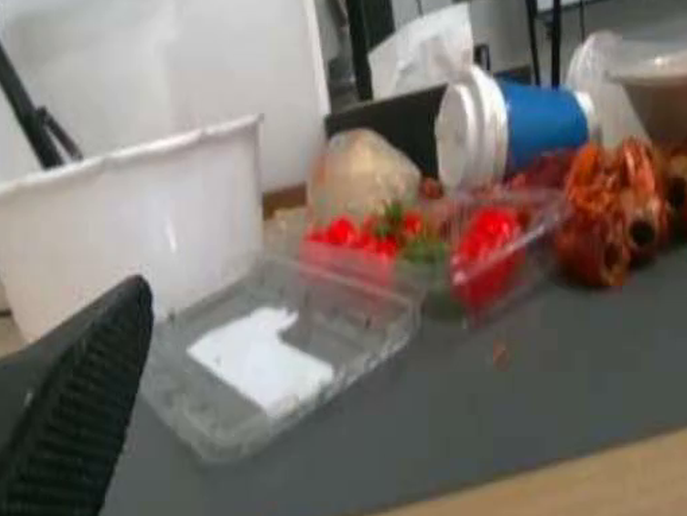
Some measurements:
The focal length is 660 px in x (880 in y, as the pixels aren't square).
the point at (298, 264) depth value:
390 mm
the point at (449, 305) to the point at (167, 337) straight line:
188 mm
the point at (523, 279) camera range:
320 mm
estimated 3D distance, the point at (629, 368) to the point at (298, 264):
202 mm
